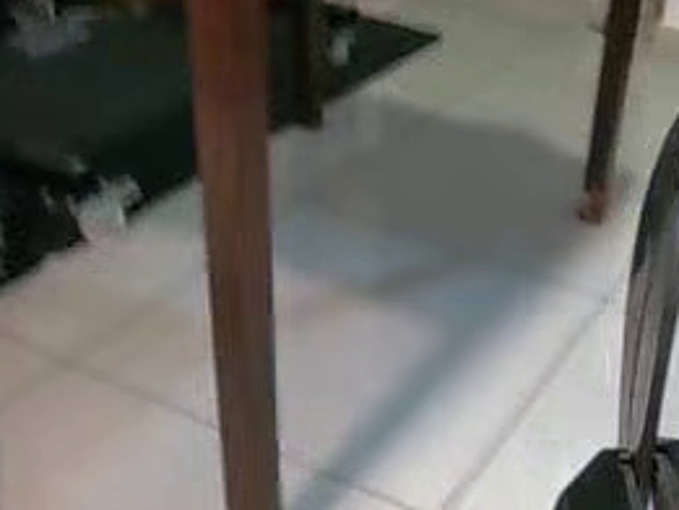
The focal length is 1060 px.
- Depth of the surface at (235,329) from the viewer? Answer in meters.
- 0.941 m
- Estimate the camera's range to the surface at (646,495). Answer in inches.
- 3.5 in
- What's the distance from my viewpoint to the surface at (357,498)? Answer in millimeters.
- 1215 mm
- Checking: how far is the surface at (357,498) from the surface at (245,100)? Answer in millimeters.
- 555 mm
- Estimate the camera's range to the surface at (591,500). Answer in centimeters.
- 8.6 cm
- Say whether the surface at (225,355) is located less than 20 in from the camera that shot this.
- no
